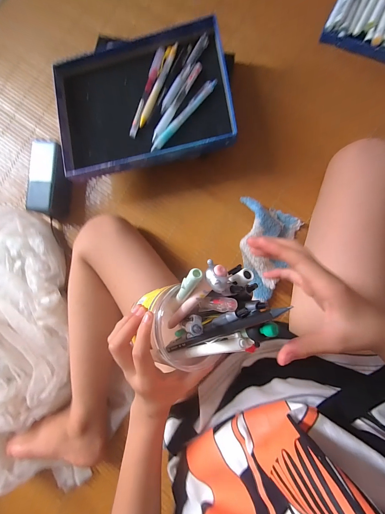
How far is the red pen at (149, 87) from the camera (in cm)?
37.5
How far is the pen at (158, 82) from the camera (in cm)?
37.3
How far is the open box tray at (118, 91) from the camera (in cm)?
37.1
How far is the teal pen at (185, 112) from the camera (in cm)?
36.3
